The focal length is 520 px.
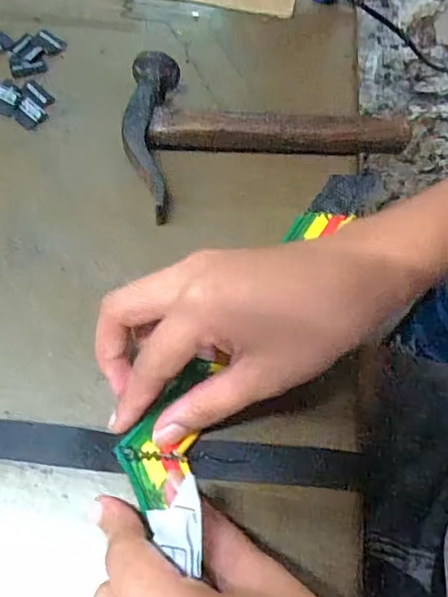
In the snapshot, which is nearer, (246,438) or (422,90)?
(246,438)

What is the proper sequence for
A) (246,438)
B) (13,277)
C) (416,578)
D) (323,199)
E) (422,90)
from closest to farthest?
(246,438) → (13,277) → (323,199) → (416,578) → (422,90)

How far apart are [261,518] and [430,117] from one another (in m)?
0.477

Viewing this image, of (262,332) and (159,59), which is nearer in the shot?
(262,332)

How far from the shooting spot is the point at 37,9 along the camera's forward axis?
1.300 ft

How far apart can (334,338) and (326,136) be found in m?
0.165

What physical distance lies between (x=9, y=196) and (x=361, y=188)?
21.8 cm

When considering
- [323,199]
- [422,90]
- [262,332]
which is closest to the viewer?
[262,332]

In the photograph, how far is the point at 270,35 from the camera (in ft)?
1.310

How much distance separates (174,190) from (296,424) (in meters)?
0.154

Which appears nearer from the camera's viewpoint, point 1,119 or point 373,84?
point 1,119

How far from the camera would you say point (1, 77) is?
34.7 cm

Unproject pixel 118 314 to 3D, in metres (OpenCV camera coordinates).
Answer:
(-0.046, 0.007, 0.228)

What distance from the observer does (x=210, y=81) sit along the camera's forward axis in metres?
0.363

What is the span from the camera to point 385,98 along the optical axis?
0.535 meters

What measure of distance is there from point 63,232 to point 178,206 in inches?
2.76

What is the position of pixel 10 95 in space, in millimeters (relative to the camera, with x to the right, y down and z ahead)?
(-146, -139, 333)

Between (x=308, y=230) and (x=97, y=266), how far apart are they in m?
0.127

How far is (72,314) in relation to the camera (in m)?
0.272

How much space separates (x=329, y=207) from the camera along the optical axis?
31.5 cm

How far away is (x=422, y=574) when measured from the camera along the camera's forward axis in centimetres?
34.9

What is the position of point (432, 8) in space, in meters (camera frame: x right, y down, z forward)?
(0.187, -0.261, 0.440)

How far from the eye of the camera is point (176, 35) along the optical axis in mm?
386
